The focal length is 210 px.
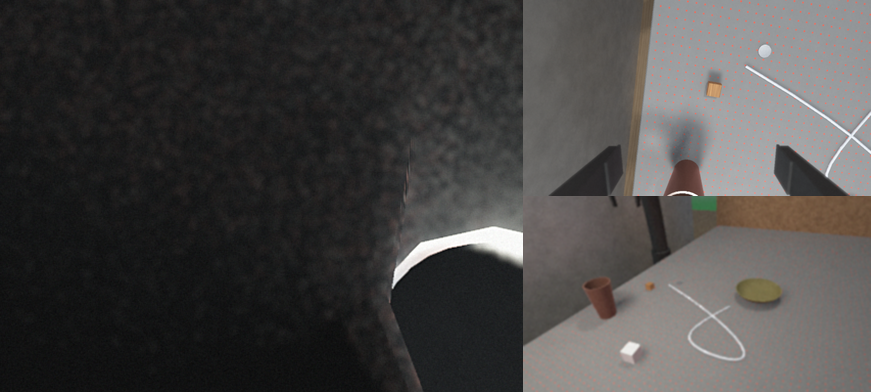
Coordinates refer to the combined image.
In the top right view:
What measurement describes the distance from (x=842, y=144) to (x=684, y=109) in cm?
27.6

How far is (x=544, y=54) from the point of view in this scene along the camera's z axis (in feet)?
1.242

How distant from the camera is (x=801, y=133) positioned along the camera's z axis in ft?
1.175

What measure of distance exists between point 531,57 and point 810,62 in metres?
0.455

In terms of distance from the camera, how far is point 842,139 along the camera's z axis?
14.18 inches

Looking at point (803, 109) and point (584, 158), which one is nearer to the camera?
point (803, 109)

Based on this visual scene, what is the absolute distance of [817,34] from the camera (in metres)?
0.324

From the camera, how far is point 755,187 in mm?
380

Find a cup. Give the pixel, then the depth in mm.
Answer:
[685, 180], 297 mm

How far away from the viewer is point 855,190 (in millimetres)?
381

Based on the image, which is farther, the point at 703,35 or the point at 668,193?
the point at 703,35

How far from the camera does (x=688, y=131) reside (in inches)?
14.08

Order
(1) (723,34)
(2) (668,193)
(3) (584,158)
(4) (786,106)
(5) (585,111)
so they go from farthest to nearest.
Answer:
1. (3) (584,158)
2. (5) (585,111)
3. (4) (786,106)
4. (1) (723,34)
5. (2) (668,193)

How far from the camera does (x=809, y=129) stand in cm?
35.6

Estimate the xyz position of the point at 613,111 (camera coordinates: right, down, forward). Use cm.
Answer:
(-30.8, 4.8, 78.2)

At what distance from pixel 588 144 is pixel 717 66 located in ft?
1.586

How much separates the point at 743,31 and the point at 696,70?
0.309ft

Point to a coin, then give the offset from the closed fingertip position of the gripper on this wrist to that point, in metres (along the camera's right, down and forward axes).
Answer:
[764, 51], offset (0.105, -0.100, 0.230)

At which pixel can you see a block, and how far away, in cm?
(714, 89), 32.1 cm

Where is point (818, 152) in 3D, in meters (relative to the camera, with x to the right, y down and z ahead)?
(0.211, 0.094, 0.365)
